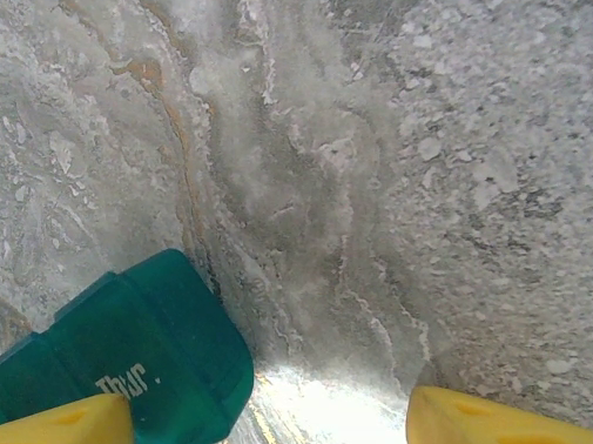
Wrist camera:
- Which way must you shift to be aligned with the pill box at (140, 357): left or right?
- left
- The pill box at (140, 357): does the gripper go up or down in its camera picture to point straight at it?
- up
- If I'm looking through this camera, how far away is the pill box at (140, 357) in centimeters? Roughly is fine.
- ~9 centimeters
